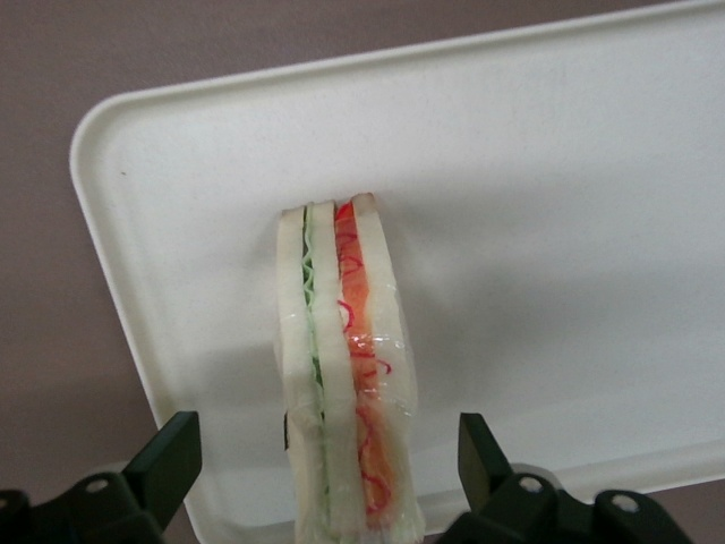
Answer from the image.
(1) what correction lines the end effector up with the cream tray @ x=544, y=204? horizontal and vertical
Measure in inches. Roughly is fine.
Solution: Roughly 4 in right and 3 in up.
(2) Would the hand remain short of the cream tray @ x=544, y=204 following a 1 in forward move along its axis? (Y/N)
Solution: Y
(3) How far back from the lens is the sandwich @ x=340, y=385 (inches)? Roughly is fine.
Solution: The depth is 6 in.
(4) Up or down, going by the wrist camera, to point the end effector at the sandwich @ x=340, y=385?
Solution: Looks like up.
